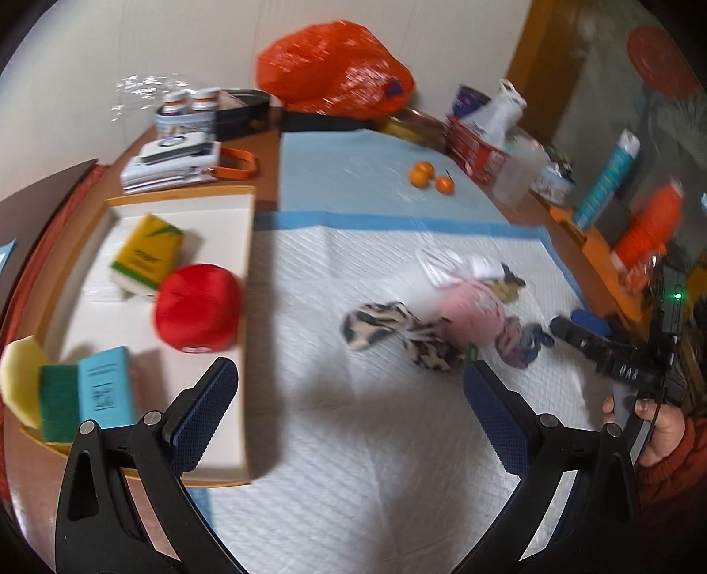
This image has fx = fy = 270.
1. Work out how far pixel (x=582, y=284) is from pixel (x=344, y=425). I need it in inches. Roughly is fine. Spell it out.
twenty inches
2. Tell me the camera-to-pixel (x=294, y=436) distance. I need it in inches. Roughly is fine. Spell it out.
six inches
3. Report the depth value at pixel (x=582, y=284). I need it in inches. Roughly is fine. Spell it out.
fifteen inches
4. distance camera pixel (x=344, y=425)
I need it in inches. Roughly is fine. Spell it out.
seven inches
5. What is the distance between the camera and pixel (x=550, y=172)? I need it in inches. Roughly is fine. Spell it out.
twenty-two inches
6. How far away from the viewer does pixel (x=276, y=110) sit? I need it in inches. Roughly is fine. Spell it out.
twenty inches
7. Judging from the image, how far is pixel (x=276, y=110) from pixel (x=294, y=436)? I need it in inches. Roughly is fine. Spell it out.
twenty-five inches
